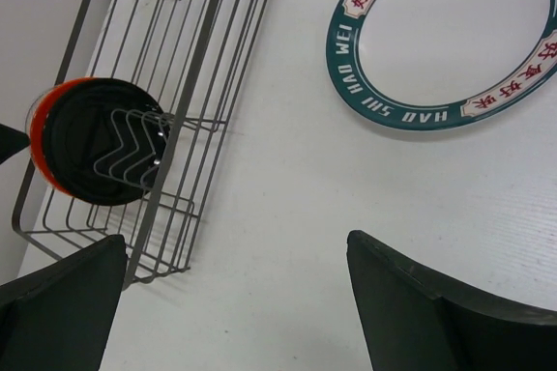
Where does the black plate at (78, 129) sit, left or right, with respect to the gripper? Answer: left
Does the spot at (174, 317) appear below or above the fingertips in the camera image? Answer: below
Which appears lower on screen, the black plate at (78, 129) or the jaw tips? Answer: the jaw tips
